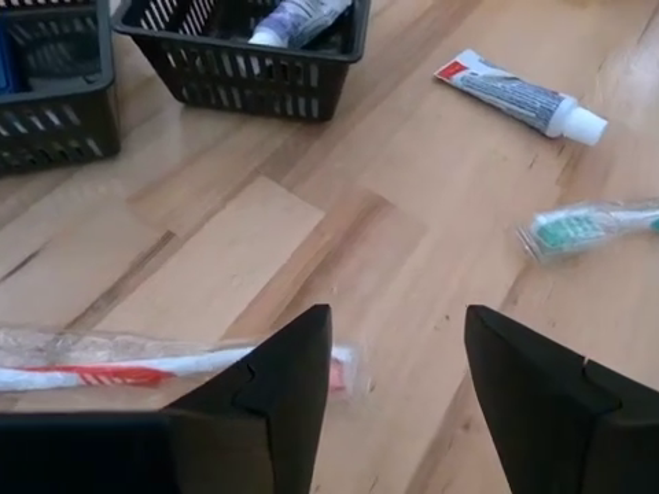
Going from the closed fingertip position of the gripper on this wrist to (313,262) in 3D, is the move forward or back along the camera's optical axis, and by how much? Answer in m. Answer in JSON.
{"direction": "forward", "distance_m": 0.096}

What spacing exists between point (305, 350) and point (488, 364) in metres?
0.04

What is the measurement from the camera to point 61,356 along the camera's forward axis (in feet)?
0.57

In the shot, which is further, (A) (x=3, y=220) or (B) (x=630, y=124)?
(B) (x=630, y=124)

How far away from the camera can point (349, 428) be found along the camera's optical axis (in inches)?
6.65

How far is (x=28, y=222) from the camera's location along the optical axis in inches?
8.26

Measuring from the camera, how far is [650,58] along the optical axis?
297 millimetres

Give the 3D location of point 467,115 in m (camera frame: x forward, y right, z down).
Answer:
(0.259, 0.082, -0.078)

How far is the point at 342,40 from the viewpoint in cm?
28.0

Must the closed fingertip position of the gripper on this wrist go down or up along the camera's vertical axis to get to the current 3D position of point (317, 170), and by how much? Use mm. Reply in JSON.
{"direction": "up", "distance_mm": 60}

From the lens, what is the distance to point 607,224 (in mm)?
209

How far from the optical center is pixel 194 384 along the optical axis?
6.76 inches

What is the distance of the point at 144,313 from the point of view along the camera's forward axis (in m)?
0.19

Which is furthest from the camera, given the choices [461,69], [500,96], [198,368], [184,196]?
[461,69]

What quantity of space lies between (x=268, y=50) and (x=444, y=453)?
0.18 metres

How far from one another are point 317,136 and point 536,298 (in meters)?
0.14

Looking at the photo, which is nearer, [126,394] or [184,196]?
[126,394]

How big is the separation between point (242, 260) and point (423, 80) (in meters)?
0.16

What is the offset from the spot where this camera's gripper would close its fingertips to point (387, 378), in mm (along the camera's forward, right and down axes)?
(71, 6, 33)

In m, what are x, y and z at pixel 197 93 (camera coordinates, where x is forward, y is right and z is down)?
(0.237, -0.069, -0.080)

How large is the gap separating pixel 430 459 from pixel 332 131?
170 millimetres

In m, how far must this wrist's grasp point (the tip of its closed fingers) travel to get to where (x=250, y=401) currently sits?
0.05

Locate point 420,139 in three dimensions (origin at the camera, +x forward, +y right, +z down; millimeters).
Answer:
(247, 52, -61)

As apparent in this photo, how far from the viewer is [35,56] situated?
265mm

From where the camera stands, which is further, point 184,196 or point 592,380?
point 184,196

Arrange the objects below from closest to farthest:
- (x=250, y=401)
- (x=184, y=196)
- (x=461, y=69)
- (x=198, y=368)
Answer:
(x=250, y=401) → (x=198, y=368) → (x=184, y=196) → (x=461, y=69)

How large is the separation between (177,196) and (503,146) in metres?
0.18
